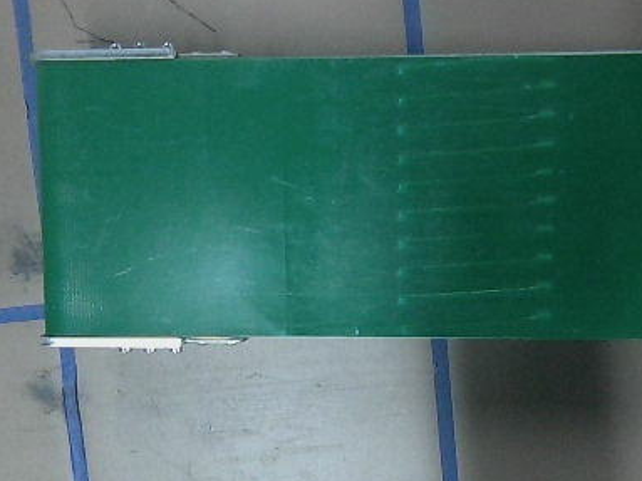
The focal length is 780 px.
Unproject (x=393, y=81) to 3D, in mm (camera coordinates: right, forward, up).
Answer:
(38, 416, 84)

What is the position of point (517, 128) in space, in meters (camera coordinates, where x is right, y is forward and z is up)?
(0.103, 0.410, 0.059)

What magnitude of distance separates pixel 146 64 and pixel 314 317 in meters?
0.16

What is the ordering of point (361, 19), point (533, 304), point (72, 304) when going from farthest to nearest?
point (361, 19), point (72, 304), point (533, 304)

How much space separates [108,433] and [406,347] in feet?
0.67

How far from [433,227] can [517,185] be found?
4.9 cm

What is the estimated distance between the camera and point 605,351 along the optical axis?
47.2 centimetres

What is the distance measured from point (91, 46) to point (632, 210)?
1.115 ft

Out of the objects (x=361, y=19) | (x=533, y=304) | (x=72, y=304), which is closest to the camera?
(x=533, y=304)

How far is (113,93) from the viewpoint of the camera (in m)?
0.43

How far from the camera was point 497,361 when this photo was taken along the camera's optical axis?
0.48 m

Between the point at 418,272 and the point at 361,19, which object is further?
the point at 361,19

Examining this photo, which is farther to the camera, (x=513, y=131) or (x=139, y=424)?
(x=139, y=424)

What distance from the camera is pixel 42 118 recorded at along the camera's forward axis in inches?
17.10

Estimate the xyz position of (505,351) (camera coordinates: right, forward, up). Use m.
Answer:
(0.116, 0.479, -0.069)

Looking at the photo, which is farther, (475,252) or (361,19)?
(361,19)

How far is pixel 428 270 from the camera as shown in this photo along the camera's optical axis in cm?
41.3

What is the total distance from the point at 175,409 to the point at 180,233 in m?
0.14

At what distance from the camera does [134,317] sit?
1.407 ft

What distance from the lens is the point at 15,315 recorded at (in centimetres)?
51.2

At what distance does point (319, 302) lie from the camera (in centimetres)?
41.8

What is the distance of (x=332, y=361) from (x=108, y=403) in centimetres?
15.0

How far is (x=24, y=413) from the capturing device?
513mm
